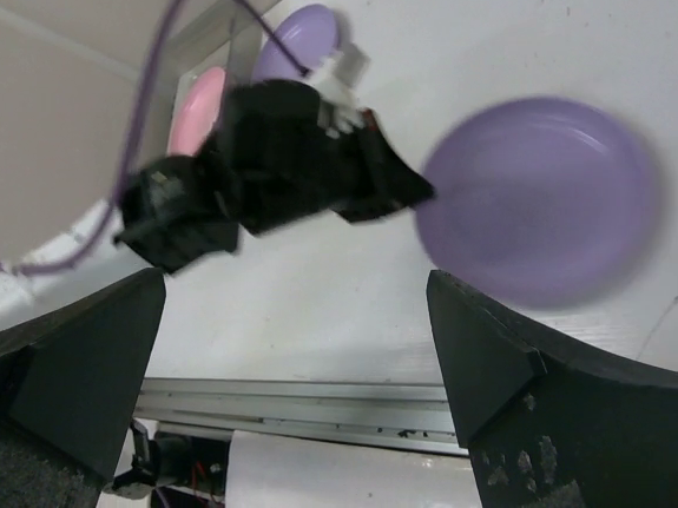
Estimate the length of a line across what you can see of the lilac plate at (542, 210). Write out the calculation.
Real span ≈ 20.3 cm
Opposite edges: (439, 144), (637, 255)
Apparent span = √((637 - 439)² + (255 - 144)²) = 227 px
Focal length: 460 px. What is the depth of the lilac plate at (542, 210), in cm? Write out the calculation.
Depth = focal length · real span / apparent span = 460 · 20.3 / 227 = 41.1 cm
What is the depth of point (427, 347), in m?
0.479
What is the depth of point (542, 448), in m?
0.075
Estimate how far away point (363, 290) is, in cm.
55.6
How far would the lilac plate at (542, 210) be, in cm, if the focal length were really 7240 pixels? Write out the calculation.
Depth = focal length · real span / apparent span = 7240 · 20.3 / 227 = 647.5 cm
